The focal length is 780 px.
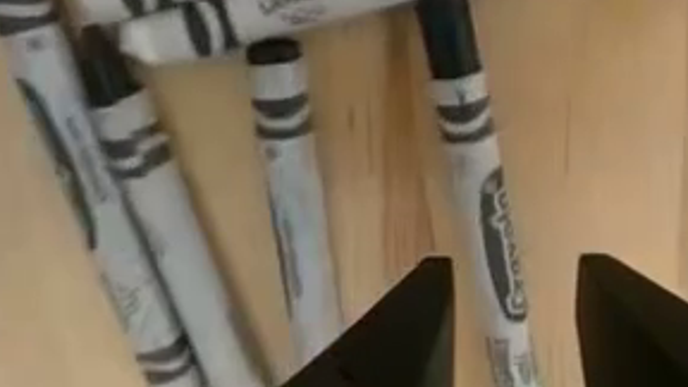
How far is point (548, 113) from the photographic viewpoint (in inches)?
4.93

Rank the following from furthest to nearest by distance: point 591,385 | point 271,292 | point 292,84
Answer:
point 271,292
point 292,84
point 591,385

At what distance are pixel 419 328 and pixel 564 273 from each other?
0.065 meters

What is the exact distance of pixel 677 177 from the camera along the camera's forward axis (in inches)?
5.09

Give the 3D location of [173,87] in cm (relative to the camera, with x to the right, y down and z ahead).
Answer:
(-2.6, -1.7, 12.4)

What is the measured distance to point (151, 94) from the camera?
0.124m

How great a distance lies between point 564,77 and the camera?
0.403 ft

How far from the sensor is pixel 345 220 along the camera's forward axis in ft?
0.439

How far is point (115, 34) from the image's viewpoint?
0.117 m

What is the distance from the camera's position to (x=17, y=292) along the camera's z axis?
5.48 inches

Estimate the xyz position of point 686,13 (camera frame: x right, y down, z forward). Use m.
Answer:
(0.056, -0.029, 0.118)

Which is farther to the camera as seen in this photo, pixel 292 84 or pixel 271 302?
pixel 271 302

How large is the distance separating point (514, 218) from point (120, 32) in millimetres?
70

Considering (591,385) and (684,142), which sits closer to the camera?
(591,385)

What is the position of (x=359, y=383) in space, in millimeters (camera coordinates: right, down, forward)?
(2, 17, 69)

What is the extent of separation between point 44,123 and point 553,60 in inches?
3.08

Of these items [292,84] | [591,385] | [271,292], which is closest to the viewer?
[591,385]

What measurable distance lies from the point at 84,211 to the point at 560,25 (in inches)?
3.15

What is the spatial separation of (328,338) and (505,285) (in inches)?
1.24

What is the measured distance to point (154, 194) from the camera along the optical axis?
125mm

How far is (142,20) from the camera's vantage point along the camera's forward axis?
0.374 ft

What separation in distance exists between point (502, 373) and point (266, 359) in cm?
4.3

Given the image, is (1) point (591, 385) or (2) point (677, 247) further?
(2) point (677, 247)
